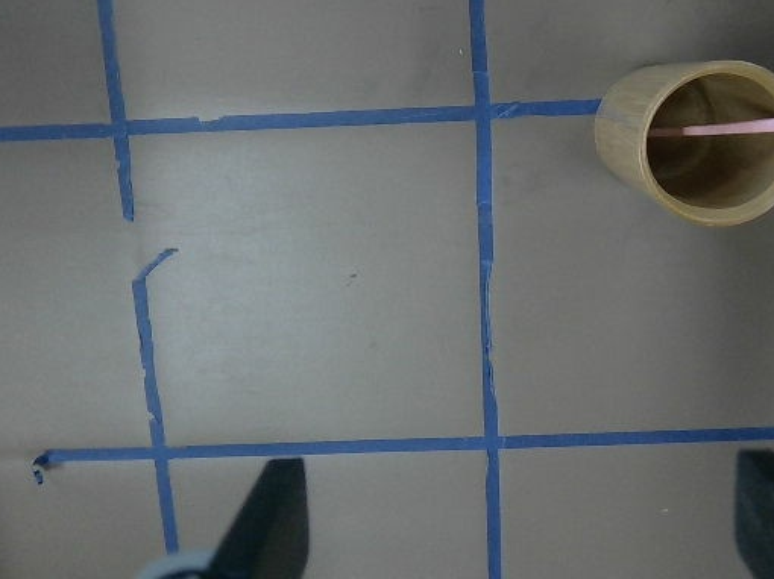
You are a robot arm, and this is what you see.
[INFO] gripper-frame offset to the holder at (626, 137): Right by 7.4 cm; up by 8.0 cm; forward by 22.4 cm.
